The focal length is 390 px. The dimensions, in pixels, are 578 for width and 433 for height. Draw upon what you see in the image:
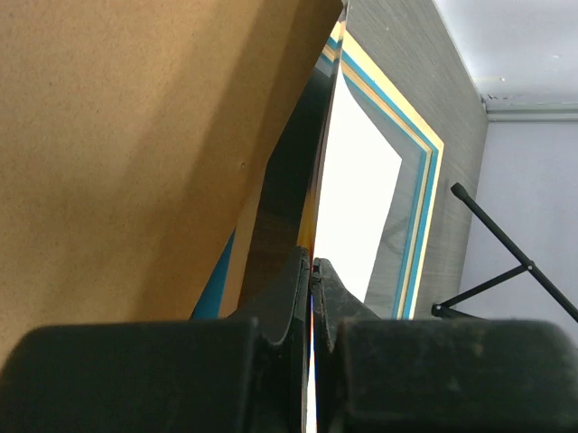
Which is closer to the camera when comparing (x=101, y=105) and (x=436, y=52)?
(x=101, y=105)

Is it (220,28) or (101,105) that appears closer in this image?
(101,105)

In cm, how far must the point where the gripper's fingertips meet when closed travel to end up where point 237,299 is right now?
10.0

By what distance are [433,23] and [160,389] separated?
54.2 centimetres

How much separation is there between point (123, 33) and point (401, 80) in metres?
0.339

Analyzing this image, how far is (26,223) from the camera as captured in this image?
13.5cm

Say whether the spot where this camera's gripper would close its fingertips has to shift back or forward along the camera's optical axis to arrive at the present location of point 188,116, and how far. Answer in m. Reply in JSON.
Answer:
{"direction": "forward", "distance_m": 0.019}

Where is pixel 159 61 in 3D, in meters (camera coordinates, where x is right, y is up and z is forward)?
(-0.050, 0.060, 0.155)

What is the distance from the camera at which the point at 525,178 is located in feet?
2.420

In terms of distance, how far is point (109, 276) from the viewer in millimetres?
159

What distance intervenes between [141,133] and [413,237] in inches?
15.75

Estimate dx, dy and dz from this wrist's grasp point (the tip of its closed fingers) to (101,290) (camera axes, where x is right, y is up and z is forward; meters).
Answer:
(-0.082, -0.010, 0.009)

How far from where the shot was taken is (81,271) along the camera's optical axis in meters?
0.151

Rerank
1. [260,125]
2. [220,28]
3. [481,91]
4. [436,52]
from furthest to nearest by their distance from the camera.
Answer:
[481,91] → [436,52] → [260,125] → [220,28]

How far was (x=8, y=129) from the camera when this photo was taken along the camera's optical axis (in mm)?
127

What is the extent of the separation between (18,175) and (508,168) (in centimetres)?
82.7

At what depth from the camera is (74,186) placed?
0.143 m

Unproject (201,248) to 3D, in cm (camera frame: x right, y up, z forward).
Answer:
(-4.0, -1.5, 18.7)

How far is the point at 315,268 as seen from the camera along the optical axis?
0.129 m

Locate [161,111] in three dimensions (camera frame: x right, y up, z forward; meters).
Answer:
(-0.050, 0.042, 0.160)

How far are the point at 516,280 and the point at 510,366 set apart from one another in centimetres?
82.8

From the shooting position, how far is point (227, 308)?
0.231 metres

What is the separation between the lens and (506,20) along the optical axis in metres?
0.498

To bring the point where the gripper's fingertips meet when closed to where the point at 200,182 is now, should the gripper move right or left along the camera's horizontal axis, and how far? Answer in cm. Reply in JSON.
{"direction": "left", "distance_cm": 4.9}

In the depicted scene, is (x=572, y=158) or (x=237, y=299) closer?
(x=237, y=299)

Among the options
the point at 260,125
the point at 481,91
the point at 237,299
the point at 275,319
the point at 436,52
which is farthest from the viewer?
the point at 481,91

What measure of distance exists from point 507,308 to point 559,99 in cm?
40.7
